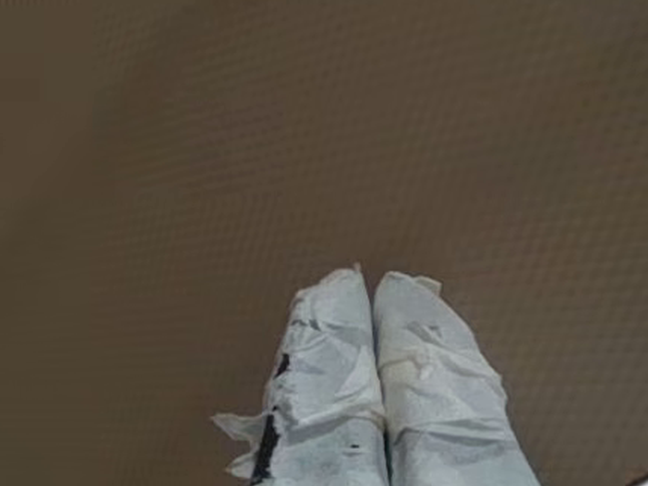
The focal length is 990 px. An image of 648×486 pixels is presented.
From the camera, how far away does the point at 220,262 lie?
0.149m

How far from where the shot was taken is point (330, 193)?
5.41 inches

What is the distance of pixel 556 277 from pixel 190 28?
65 millimetres

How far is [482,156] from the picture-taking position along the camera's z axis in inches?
4.94

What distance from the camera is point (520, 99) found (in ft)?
0.402

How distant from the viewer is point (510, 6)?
123 millimetres

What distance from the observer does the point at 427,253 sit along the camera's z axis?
0.426 feet

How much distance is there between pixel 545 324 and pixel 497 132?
0.96 inches

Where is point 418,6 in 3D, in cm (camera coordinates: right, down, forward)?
(1.2, -2.9, 12.9)

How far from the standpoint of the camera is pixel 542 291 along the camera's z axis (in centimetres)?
12.3

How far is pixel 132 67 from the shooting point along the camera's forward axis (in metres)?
0.155

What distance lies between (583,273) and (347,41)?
1.72 inches

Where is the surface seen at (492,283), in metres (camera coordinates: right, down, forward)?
(0.021, 0.005, 0.126)

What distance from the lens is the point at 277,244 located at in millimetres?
143

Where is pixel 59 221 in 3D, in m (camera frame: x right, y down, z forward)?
(-0.045, -0.003, 0.168)
